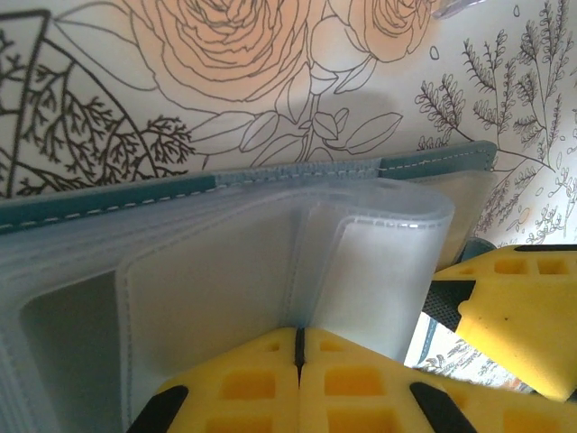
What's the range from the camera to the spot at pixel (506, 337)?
12cm.

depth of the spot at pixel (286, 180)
8cm.

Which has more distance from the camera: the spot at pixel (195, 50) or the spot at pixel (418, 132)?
The spot at pixel (418, 132).

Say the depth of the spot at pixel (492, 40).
11cm.

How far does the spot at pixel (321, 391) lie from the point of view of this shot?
6cm.

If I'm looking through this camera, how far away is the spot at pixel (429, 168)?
11cm.

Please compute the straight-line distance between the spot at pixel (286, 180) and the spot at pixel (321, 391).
4cm.

